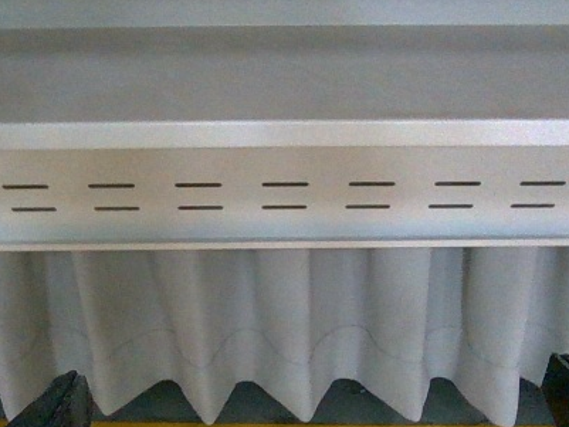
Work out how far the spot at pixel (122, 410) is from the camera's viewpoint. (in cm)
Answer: 80.2 centimetres
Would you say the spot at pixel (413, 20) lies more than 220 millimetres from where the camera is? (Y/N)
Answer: Y
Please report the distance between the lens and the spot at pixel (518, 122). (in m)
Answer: 0.432 metres
